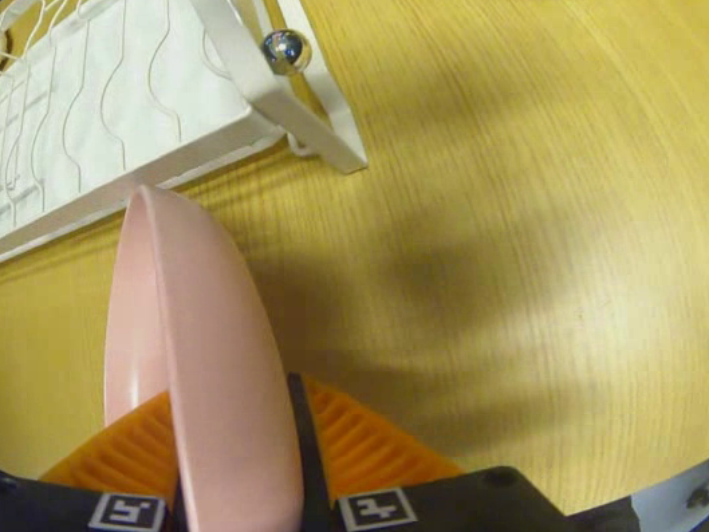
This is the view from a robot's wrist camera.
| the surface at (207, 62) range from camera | 0.220 metres |
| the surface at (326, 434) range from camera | 0.109 metres |
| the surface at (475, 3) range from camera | 0.185 metres |
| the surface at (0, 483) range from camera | 0.058 metres |
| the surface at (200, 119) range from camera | 0.224 metres |
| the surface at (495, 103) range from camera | 0.179 metres |
